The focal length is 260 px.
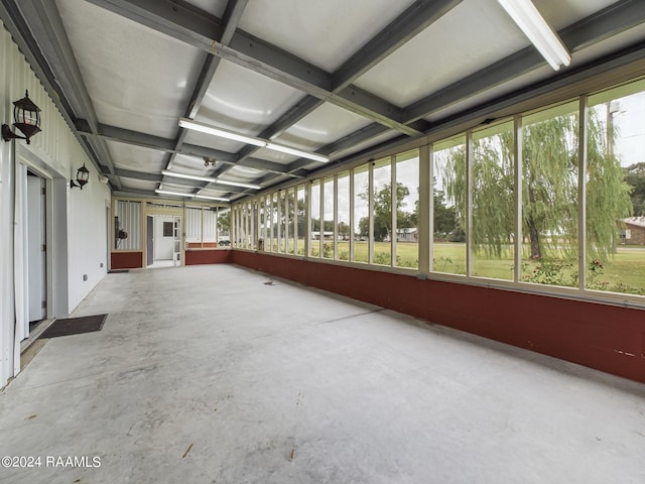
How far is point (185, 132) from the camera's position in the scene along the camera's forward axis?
4.48 meters

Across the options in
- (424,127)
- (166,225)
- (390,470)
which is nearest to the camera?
(390,470)

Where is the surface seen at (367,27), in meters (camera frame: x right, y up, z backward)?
(0.41, 1.95, -2.37)

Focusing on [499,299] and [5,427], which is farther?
[499,299]

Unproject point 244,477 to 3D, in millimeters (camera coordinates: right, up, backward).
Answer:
(-435, -1310, -1448)

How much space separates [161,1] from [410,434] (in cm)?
373

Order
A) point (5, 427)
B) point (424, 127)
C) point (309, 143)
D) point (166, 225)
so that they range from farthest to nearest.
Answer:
point (166, 225), point (309, 143), point (424, 127), point (5, 427)

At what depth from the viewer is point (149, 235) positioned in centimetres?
1317

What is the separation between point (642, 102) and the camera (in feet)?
8.57

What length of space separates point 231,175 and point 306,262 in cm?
363

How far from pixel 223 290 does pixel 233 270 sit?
3.85 metres

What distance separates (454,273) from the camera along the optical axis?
13.2 feet

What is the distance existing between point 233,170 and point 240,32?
17.4 feet

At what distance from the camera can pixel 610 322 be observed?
2.62 meters

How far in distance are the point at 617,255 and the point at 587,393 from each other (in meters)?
1.46

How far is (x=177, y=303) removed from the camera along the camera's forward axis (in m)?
5.33

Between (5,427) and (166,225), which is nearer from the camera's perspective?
(5,427)

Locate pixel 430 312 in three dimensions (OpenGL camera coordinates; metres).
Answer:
(1.76, -1.14, -4.21)

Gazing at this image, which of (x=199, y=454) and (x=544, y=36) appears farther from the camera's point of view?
(x=544, y=36)

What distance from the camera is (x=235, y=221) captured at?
504 inches

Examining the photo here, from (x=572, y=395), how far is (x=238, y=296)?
547 centimetres

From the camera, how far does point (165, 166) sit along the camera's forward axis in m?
7.15

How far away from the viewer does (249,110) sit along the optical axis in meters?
3.90
